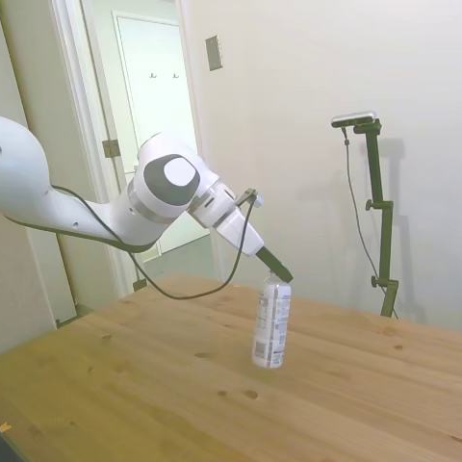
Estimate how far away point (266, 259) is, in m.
0.690
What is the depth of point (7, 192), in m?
0.435
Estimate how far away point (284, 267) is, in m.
0.700
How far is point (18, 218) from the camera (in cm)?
50.3
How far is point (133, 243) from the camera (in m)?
0.633
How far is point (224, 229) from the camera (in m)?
0.613
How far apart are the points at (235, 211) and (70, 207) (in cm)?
25.2
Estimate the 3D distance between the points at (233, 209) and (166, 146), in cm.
15.8
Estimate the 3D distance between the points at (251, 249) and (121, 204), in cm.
22.1
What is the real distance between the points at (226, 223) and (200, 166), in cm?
12.2
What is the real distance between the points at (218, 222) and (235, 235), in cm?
3.5
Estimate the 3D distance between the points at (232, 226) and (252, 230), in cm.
3.3
